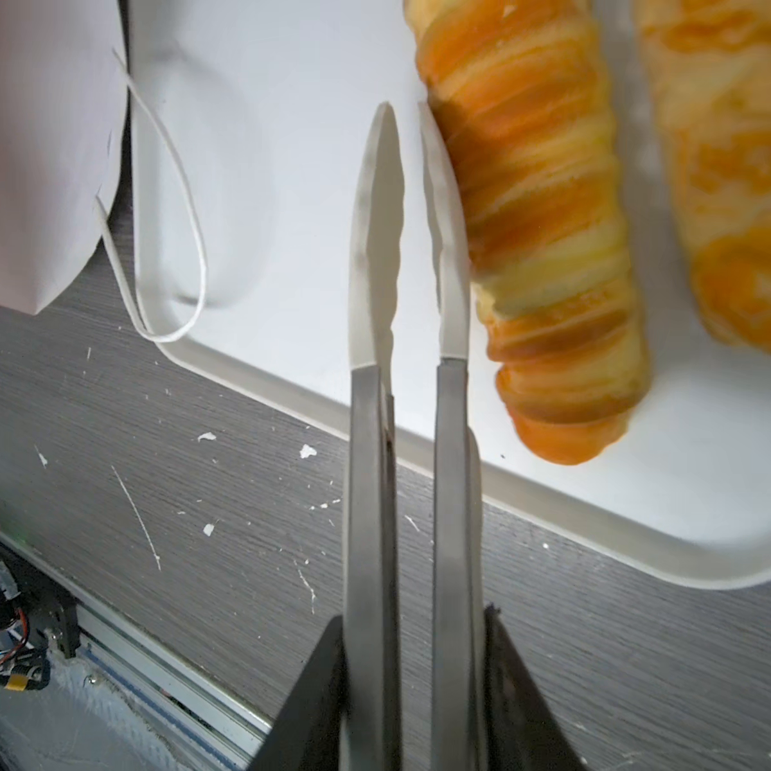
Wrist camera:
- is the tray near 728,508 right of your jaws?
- Yes
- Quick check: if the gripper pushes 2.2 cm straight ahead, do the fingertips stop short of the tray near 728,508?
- Yes
